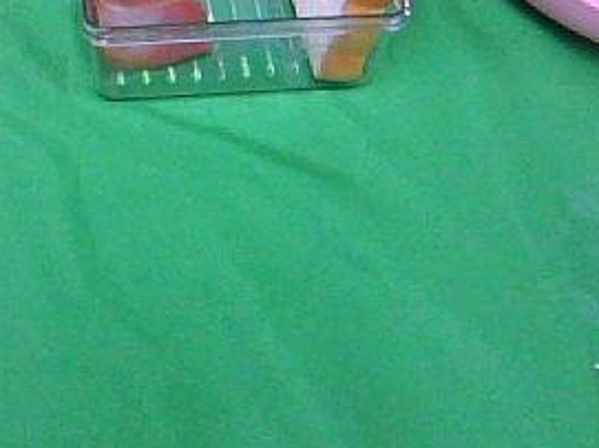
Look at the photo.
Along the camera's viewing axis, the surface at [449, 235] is 44.5 centimetres out.
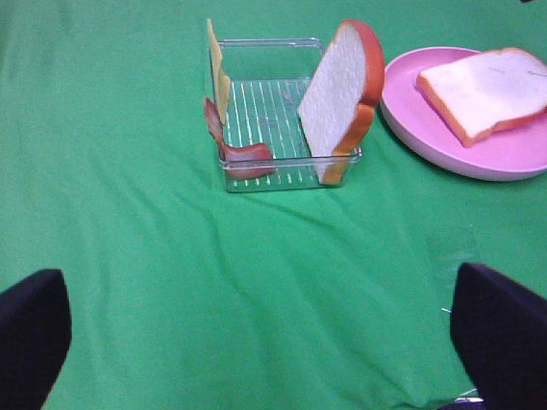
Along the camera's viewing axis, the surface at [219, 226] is 43.6 centimetres out.
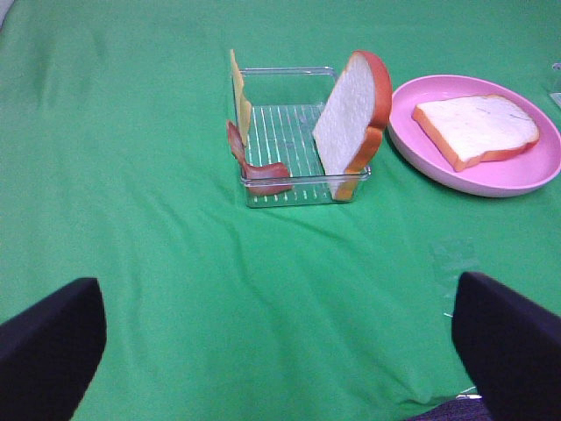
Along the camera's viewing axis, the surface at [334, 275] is 41.5 centimetres out.
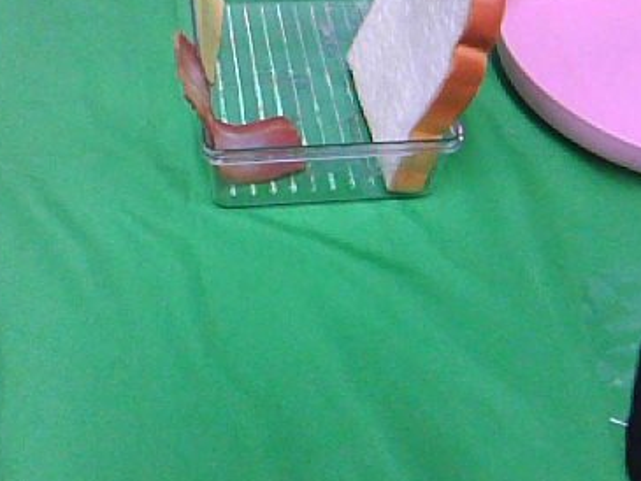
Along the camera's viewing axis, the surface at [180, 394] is 39.4 centimetres out.
